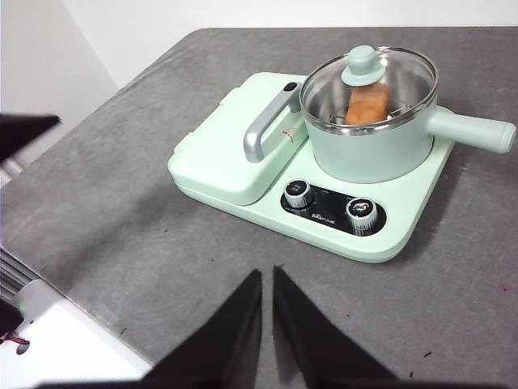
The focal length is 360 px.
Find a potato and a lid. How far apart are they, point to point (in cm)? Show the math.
Potato: at (367, 104), depth ≈ 42.9 cm
Lid: at (368, 77), depth ≈ 41.1 cm
Difference across the image ≈ 2.6 cm
Depth difference = 42.9 − 41.1 = 1.8 cm
Distance = √(difference across the image² + depth difference²) = √(2.6² + 1.8²) = 3.2 cm
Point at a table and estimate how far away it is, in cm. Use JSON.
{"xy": [121, 211], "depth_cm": 63.5}
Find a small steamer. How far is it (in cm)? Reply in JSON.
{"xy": [364, 142], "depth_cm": 40.2}
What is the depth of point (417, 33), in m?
0.735
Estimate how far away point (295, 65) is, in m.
0.789
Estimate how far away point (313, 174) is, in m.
0.485
